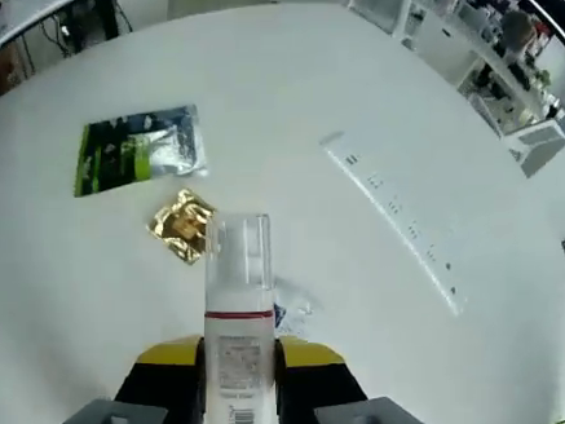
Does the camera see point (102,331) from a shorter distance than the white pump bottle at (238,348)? no
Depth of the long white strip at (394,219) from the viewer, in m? around 0.336 meters
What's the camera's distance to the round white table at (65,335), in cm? around 17.9 centimeters
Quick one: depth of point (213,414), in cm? around 8.9 centimeters
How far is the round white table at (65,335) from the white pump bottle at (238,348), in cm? around 21.4 centimeters
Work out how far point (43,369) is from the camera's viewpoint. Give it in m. around 0.153 meters
